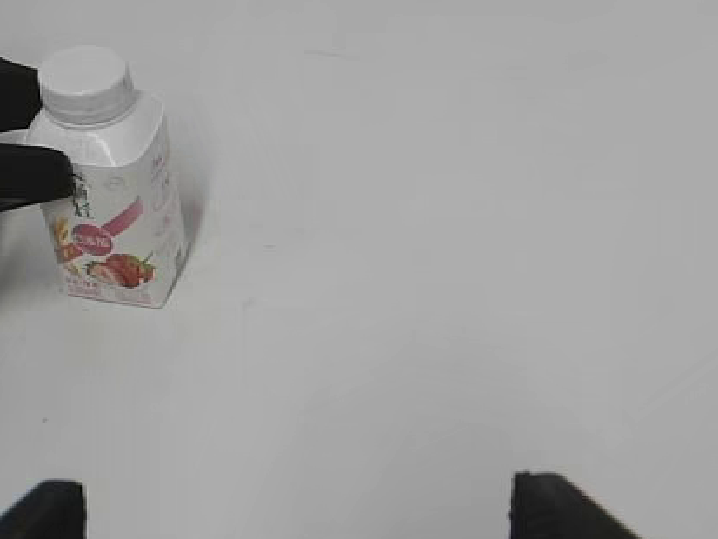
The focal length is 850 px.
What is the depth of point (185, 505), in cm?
38.5
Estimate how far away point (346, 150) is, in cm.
52.0
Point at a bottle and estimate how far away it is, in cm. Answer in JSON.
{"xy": [117, 200], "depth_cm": 38.3}
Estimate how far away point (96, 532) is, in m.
0.379
